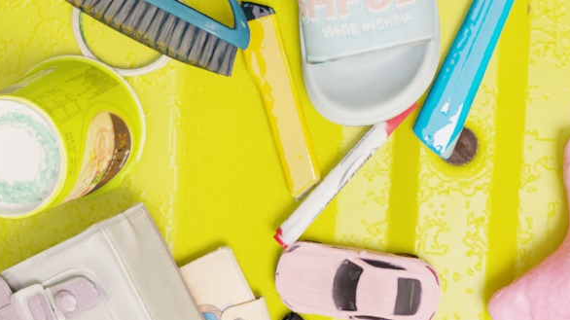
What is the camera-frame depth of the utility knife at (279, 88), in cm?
67.0
